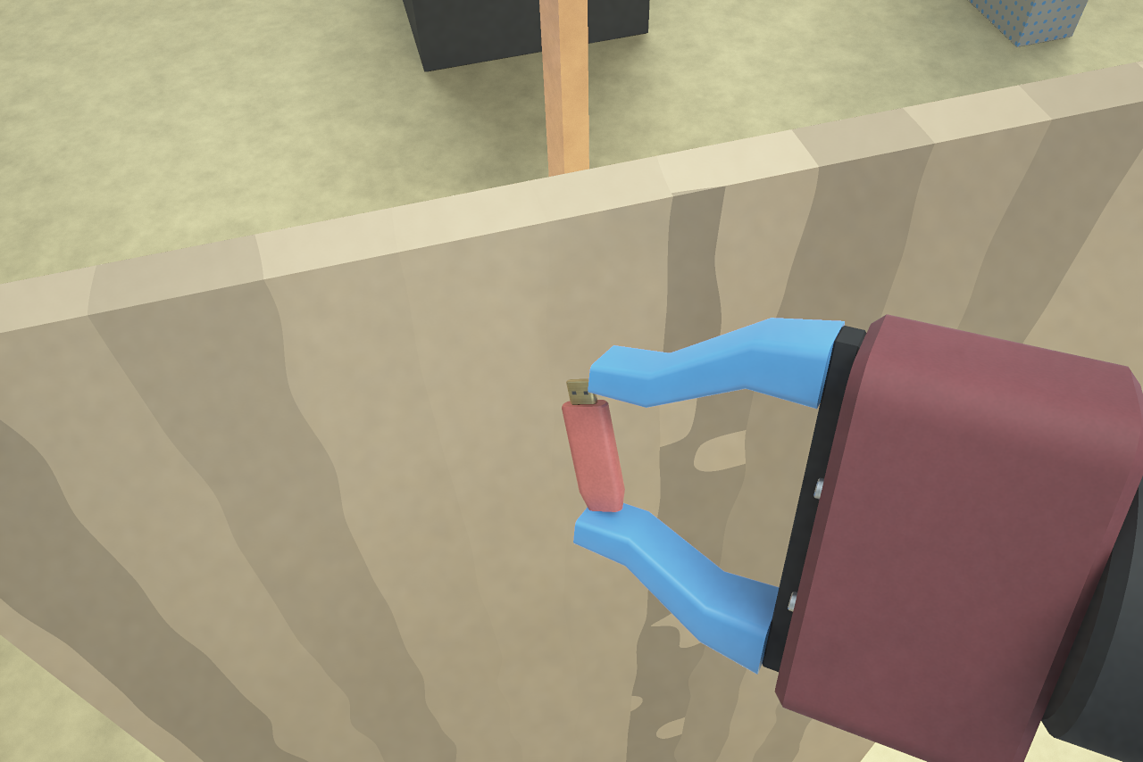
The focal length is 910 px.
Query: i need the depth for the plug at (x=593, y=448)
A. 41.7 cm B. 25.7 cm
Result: B
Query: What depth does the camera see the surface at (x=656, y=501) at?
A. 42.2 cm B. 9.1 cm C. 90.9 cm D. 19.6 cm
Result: A
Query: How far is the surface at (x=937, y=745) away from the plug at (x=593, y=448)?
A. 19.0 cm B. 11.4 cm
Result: B
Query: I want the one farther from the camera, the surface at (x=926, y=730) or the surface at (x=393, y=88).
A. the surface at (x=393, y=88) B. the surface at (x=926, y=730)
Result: A
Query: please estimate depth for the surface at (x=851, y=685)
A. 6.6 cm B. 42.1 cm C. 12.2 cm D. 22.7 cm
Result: D
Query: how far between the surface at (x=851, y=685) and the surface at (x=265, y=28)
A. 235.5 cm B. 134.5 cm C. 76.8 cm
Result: A
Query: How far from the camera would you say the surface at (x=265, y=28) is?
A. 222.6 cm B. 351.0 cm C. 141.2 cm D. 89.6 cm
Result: A
